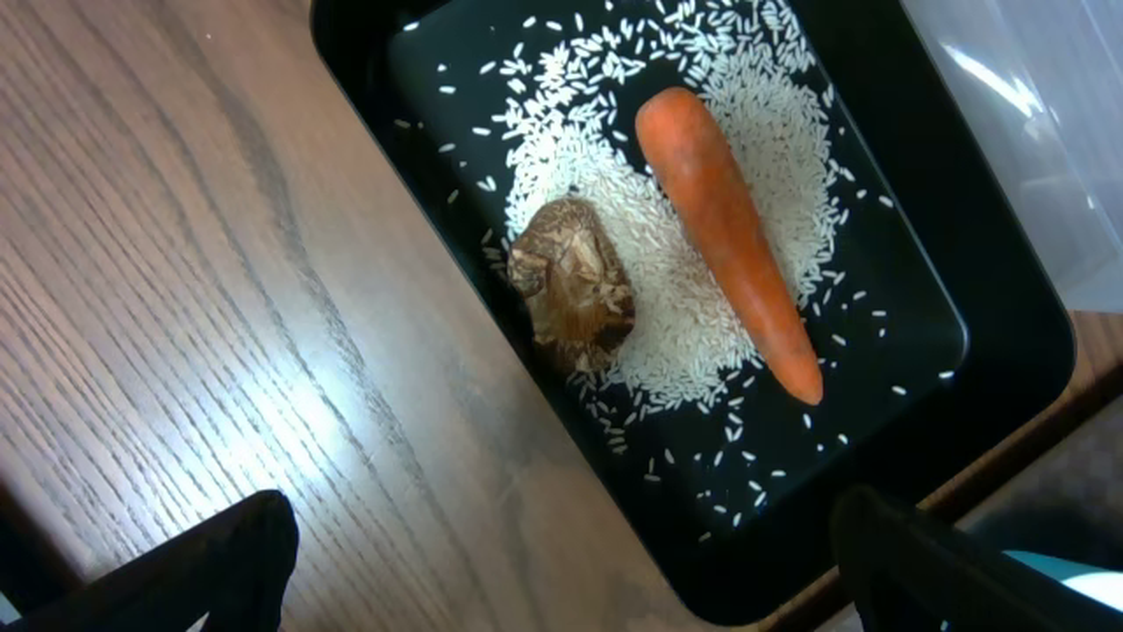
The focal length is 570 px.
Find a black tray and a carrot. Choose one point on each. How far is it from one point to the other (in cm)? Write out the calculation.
Black tray: pixel (950, 272), depth ≈ 25.0 cm
Carrot: pixel (685, 143), depth ≈ 20.8 cm
Gap across the image ≈ 13.4 cm
Depth gap = 25.0 - 20.8 = 4.2 cm
Distance = √(gap across the image² + depth gap²) = √(13.4² + 4.2²) = 14.0 cm
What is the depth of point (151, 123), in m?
0.211
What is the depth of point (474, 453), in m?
0.234
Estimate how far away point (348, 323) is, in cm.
22.4
